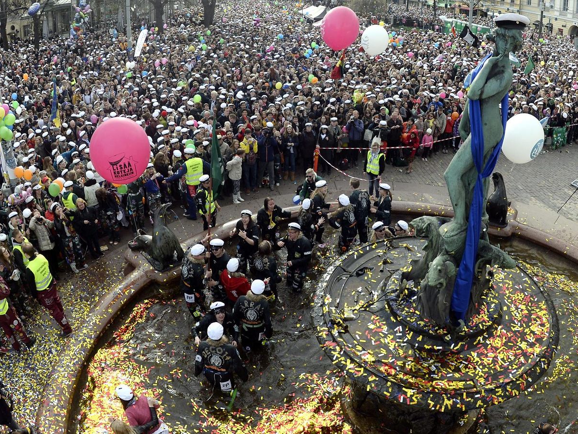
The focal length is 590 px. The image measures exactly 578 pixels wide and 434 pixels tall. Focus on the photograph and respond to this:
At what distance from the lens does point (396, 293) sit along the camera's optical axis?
30.1 feet

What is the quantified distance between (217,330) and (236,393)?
1.27 m

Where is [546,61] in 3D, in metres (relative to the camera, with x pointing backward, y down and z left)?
(-31.63, -8.15, -13.53)

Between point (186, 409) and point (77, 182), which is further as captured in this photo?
point (77, 182)

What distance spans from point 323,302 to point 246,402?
192cm

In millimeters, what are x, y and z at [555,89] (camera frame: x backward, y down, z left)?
(-23419, -4941, -10347)

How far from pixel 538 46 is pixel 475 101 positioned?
34.3 m

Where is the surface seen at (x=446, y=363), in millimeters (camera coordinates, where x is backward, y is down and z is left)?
(-8184, 2002, -2150)

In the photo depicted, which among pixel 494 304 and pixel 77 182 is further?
pixel 77 182

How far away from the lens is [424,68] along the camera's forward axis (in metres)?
27.1

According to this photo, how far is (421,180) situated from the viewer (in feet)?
56.9

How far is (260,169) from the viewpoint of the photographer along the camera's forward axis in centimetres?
1629

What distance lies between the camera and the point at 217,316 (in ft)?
29.6

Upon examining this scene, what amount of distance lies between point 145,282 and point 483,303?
6.07m

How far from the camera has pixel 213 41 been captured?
36667mm

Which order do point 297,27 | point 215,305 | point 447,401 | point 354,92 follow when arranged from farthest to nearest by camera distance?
point 297,27, point 354,92, point 215,305, point 447,401

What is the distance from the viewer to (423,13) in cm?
6646

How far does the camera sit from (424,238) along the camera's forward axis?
917 centimetres

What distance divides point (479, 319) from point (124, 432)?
5192 millimetres

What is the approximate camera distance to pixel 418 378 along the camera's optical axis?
7907mm

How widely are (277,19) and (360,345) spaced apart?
48164mm

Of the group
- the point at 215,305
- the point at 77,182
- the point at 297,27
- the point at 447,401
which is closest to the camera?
the point at 447,401

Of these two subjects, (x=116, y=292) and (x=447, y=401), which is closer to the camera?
(x=447, y=401)
